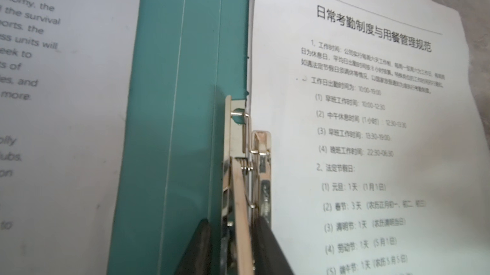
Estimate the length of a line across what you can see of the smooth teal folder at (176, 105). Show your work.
True span: about 4.5 cm
Endpoints: (128, 100), (223, 111)
Span in the image = sqrt((223 - 128)^2 + (111 - 100)^2) = 96 px
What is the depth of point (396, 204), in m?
0.136
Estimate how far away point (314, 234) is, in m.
0.112
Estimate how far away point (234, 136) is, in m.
0.108
